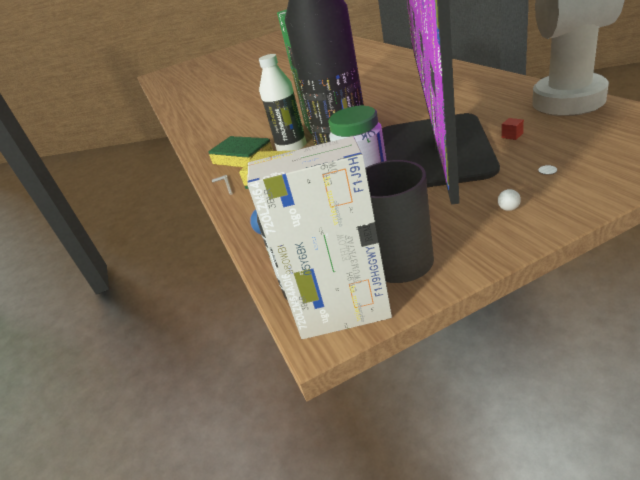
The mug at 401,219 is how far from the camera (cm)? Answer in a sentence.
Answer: The camera is 45.8 cm from the mug at 401,219.
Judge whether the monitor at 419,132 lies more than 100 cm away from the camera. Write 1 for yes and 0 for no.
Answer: 0
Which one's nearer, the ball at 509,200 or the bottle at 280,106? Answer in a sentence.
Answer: The ball is closest.
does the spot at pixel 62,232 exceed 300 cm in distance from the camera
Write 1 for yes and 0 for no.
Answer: 0
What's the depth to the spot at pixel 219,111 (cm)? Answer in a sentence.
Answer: The spot at pixel 219,111 sits about 114.3 cm away.
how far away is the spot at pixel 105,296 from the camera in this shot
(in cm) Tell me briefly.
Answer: 223.2 cm or so.
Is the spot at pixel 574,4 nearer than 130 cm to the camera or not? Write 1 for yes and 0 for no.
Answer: 1
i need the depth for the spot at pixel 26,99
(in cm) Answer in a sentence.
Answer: I'd estimate 392.4 cm.
